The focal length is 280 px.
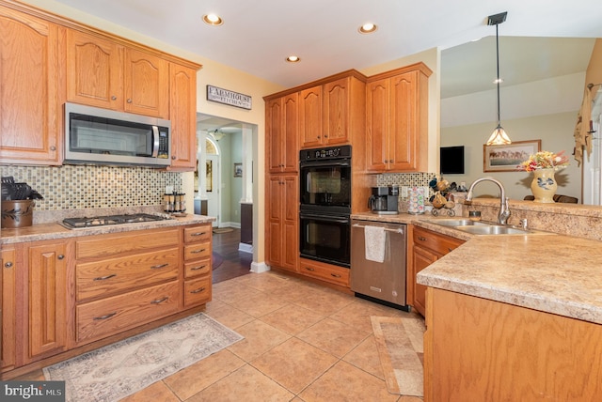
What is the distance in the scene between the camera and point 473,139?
5902 millimetres

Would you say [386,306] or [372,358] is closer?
[372,358]

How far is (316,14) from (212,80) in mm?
1523

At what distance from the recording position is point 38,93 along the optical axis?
1.97 m

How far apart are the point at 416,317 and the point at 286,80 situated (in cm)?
338

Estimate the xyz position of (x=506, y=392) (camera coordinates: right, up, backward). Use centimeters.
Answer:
(61, -56, -83)

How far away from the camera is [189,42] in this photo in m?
2.97

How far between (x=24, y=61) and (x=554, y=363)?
313 centimetres

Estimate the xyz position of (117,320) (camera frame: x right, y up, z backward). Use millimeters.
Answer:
(-1359, -887, -2088)

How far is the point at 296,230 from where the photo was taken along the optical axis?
11.8 ft

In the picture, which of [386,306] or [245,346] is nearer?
[245,346]

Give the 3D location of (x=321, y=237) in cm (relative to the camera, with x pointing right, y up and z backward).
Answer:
(24, -43, -338)

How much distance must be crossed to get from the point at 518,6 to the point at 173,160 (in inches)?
127

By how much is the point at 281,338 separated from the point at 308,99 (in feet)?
8.67

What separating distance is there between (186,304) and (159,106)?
1802mm

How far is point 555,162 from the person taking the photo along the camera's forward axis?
221cm

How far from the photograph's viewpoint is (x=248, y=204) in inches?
212

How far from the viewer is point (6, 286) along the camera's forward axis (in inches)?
65.3

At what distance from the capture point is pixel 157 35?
283 centimetres

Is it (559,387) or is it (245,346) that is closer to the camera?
(559,387)

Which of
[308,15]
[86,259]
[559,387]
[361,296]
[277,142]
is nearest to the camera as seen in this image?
[559,387]

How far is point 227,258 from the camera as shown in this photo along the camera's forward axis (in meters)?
4.71

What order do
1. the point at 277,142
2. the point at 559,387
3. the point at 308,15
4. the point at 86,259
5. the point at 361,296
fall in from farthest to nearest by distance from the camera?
the point at 277,142 > the point at 361,296 > the point at 308,15 > the point at 86,259 > the point at 559,387
